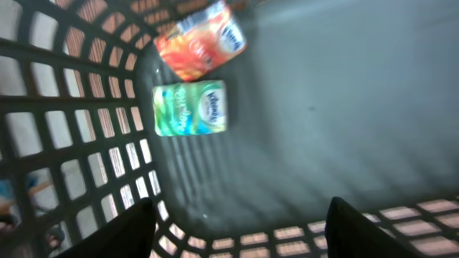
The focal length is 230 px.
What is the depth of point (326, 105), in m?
0.247
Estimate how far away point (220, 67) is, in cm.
25.4
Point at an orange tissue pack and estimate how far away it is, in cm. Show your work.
Position in the image: (204, 40)
Edges: (166, 63), (236, 22)
Size in pixels = sqrt((236 - 166)^2 + (63 - 22)^2) = 81 px
Actual size ≈ 7.3 cm
Depth = focal length * actual size / size in pixels = 230 * 7.3 / 81 = 20.7 cm
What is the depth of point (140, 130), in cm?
24.4
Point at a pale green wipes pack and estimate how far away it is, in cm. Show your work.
Position in the image: (188, 103)
Edges: (154, 111), (226, 106)
Size in pixels = sqrt((226 - 154)^2 + (111 - 106)^2) = 72 px
Actual size ≈ 7.3 cm
Depth = focal length * actual size / size in pixels = 230 * 7.3 / 72 = 23.3 cm
